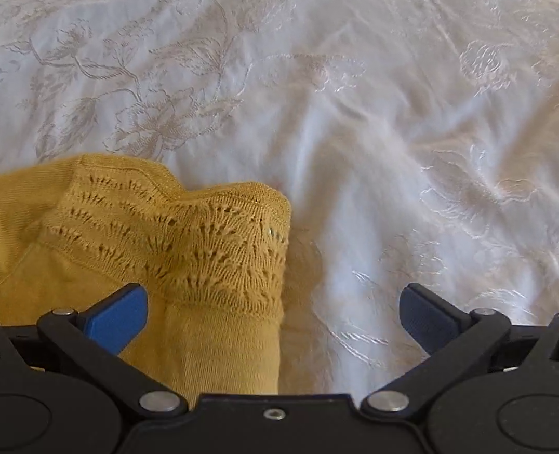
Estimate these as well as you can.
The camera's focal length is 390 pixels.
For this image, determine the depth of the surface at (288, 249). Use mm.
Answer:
The surface at (288, 249) sits about 195 millimeters away.
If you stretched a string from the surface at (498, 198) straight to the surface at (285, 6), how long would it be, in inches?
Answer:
I get 9 inches.
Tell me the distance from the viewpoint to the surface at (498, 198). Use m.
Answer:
0.20 meters.
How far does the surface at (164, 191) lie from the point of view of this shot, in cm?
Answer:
It's roughly 21 centimeters from the lens.
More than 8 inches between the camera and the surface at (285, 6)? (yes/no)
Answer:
Yes.
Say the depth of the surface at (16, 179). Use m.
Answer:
Approximately 0.21 meters.
